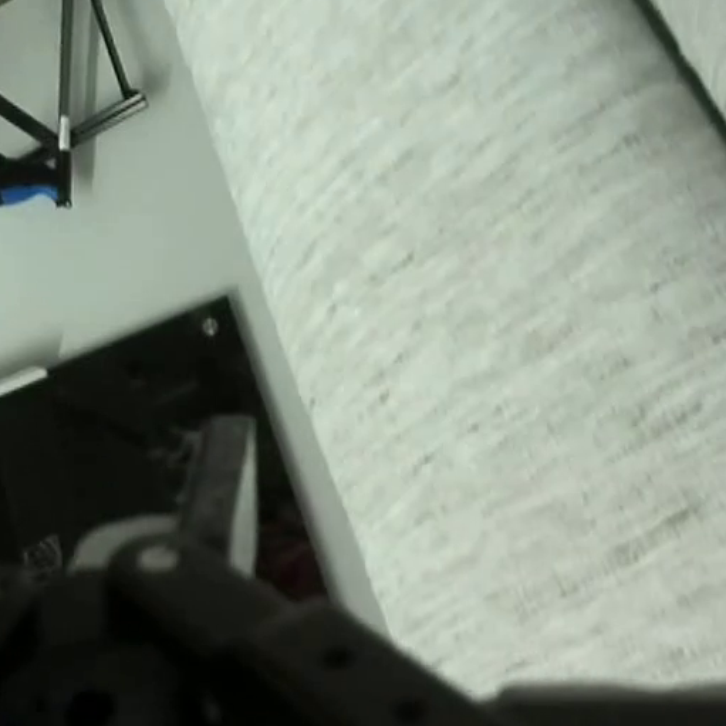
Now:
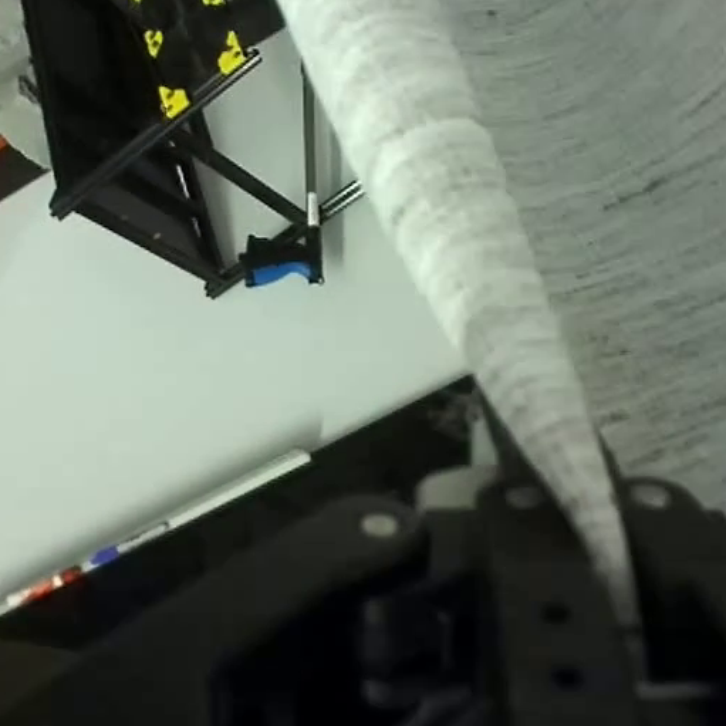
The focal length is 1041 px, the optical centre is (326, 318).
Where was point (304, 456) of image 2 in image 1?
[41, 372]
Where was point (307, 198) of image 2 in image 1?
[59, 121]
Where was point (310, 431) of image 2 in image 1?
[48, 347]
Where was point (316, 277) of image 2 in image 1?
[63, 201]
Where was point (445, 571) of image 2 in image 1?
on the gripper
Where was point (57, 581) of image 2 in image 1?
out of view
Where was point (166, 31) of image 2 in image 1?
out of view
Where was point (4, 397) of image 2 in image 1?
out of view
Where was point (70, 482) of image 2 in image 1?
out of view
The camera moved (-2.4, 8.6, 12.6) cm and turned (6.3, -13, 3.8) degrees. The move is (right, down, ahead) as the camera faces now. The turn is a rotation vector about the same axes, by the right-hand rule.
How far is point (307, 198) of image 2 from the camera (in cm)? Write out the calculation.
In image 1: (59, 121)
Lens distortion: small
Without the rotation = (59, 121) rotated by (-6.3, 13, -3.8) degrees = (295, 252)
Parallax in y = 252 - 198 = 54 px
Pixels from centre = 252 - 318 = -66 px
Depth = (focal length * move down - pixels from centre * move ahead) / parallax = (1041 * 8.6 - (-66) * 12.6) / 54 = (8952.6 - (-831.6)) / 54 = 9784.2 / 54 = 181.2 cm
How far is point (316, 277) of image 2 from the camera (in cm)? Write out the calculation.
In image 1: (63, 201)
Lens distortion: small
Without the rotation = (63, 201) rotated by (-6.3, 13, -3.8) degrees = (302, 327)
Parallax in y = 327 - 277 = 50 px
Pixels from centre = 327 - 318 = 9 px
Depth = (focal length * move down - pixels from centre * move ahead) / parallax = (1041 * 8.6 - 9 * 12.6) / 50 = (8952.6 - 113.4) / 50 = 8839.2 / 50 = 176.8 cm
